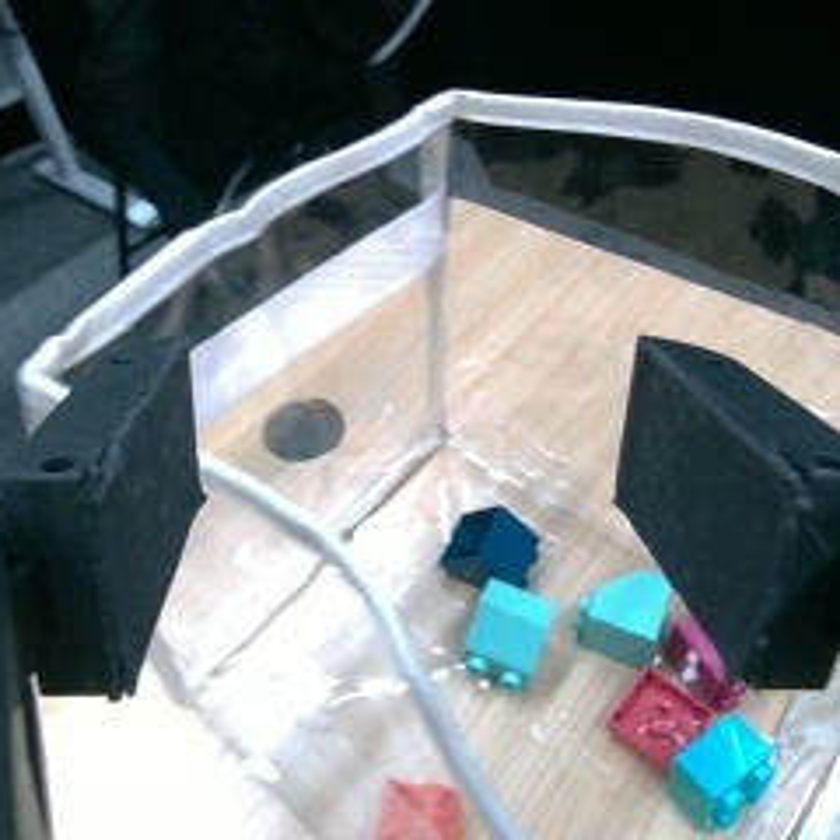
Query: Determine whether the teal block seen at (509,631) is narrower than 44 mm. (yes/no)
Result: yes
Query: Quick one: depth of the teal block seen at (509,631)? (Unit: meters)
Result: 0.336 m
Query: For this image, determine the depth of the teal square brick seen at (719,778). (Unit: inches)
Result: 10.8 in
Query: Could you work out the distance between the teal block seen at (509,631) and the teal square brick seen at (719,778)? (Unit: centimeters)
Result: 9.7 cm
